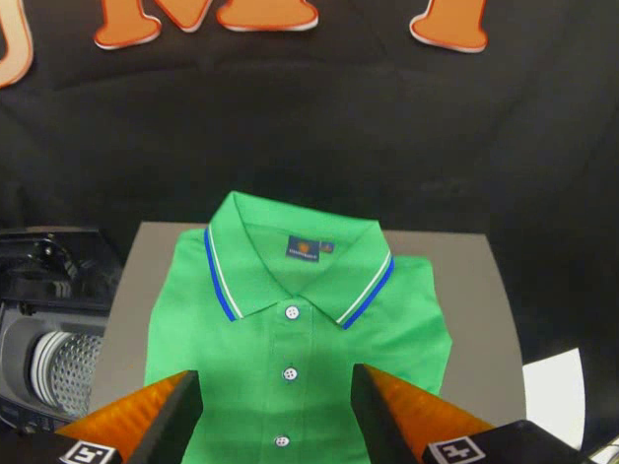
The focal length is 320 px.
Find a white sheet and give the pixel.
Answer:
(555, 385)

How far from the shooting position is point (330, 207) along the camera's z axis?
907 millimetres

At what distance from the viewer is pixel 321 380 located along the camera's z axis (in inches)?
8.48

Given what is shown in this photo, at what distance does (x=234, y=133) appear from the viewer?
69.7cm

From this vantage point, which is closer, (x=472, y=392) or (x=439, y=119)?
(x=472, y=392)

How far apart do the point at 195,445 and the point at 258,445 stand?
0.05 m

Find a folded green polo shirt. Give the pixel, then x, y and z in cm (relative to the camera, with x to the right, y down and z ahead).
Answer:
(294,375), at (-0.9, 12.1, 21.6)

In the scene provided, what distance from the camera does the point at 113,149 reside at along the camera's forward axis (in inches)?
26.90

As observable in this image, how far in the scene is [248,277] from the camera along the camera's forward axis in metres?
0.27

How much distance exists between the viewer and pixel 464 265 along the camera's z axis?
13.77 inches

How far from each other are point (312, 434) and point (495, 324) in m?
0.24

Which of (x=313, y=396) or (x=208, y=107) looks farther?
(x=208, y=107)

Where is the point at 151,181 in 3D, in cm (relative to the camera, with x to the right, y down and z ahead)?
(-42.1, -16.1, 78.7)

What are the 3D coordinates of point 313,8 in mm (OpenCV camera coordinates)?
(23, -487, 469)

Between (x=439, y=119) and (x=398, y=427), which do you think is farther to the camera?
(x=439, y=119)

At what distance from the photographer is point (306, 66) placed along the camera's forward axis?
581 mm

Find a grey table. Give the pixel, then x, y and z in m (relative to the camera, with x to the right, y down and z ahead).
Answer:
(475,315), at (0.182, 0.100, 0.306)

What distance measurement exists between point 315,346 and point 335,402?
0.174ft

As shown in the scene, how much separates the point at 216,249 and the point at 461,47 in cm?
68.4

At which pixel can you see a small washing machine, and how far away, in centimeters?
(48,344), 40.2 centimeters

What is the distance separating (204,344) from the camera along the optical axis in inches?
9.04
